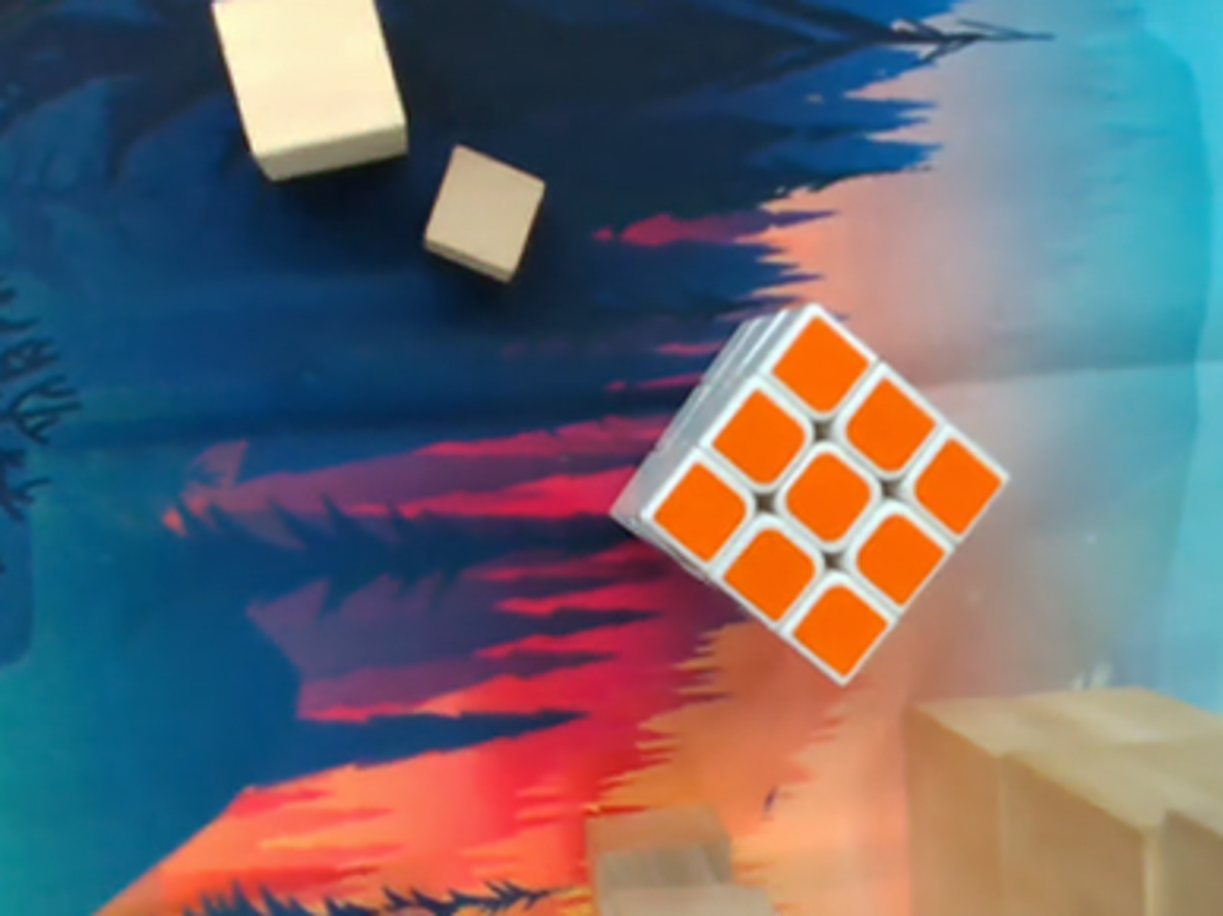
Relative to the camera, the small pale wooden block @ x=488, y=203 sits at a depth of 30.0 cm.
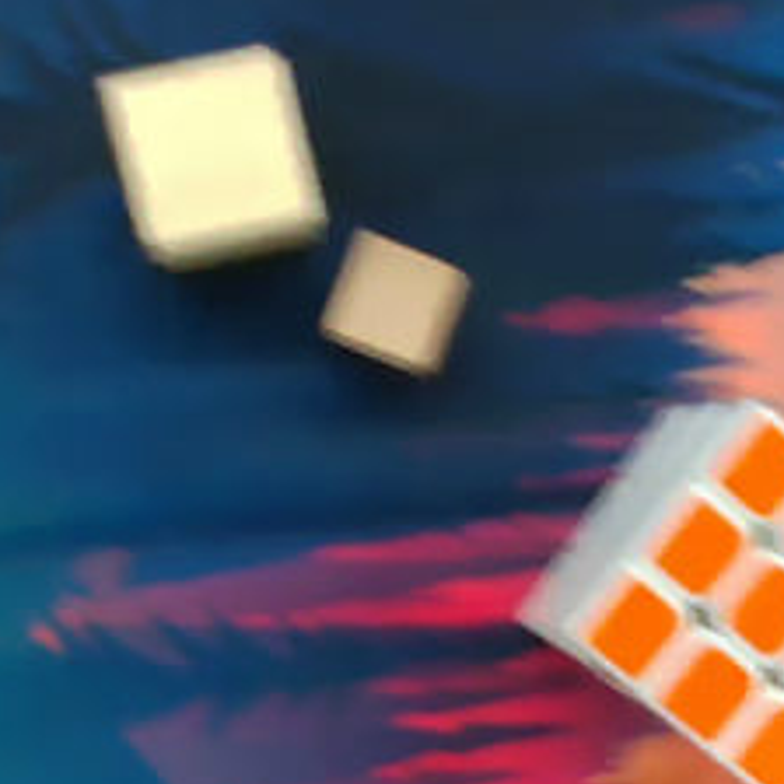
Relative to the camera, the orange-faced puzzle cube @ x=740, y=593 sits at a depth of 28.5 cm.
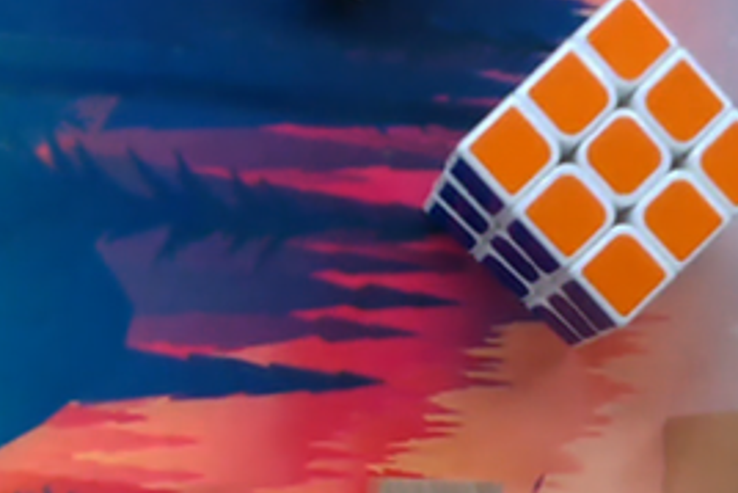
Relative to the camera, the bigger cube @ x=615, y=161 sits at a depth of 27.9 cm.
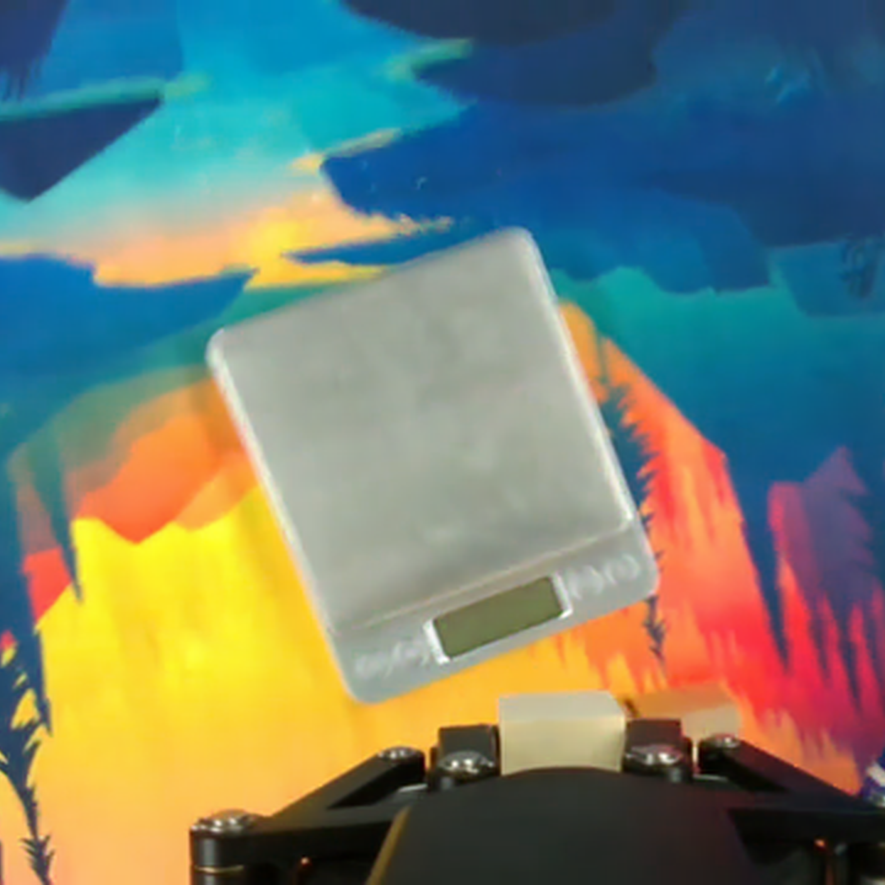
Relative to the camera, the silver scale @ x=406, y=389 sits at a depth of 34.8 cm.
